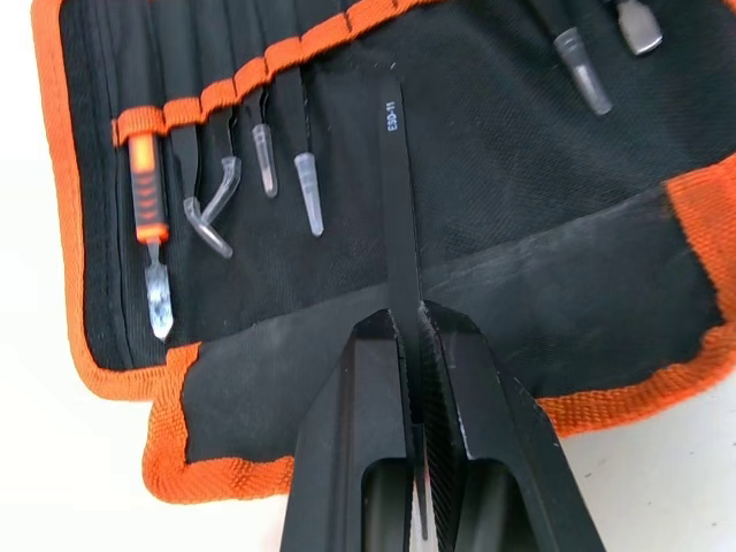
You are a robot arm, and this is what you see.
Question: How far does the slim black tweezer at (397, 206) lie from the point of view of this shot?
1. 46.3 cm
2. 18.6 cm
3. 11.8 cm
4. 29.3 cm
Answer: 3. 11.8 cm

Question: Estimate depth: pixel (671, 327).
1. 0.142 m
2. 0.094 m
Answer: 2. 0.094 m

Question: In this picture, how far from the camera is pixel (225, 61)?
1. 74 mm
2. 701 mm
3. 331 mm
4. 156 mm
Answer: 4. 156 mm

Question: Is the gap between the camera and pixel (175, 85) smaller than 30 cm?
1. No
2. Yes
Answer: 2. Yes

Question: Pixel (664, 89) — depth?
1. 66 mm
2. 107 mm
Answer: 2. 107 mm

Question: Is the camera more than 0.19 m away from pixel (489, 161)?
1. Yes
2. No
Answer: 2. No

